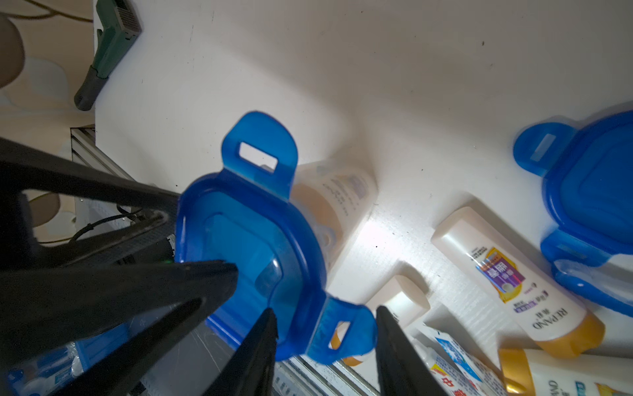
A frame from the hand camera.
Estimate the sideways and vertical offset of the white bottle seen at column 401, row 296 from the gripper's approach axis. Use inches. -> Go 2.8 in to the right and 3.1 in down.
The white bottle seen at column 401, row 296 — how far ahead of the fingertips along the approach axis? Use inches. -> Roughly 3.1 in ahead of the tips.
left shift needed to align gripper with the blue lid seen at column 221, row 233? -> yes
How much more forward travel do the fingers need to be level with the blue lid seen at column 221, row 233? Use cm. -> Roughly 1.9 cm.
